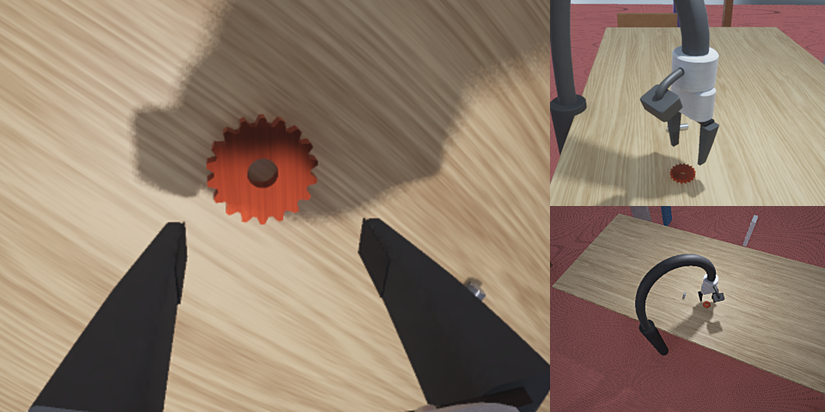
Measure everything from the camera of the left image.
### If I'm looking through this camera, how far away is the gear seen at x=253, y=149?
0.179 meters

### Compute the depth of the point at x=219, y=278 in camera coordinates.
0.213 meters

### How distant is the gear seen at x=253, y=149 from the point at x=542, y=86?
0.163 meters

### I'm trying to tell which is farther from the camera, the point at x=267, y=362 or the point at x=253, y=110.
the point at x=267, y=362

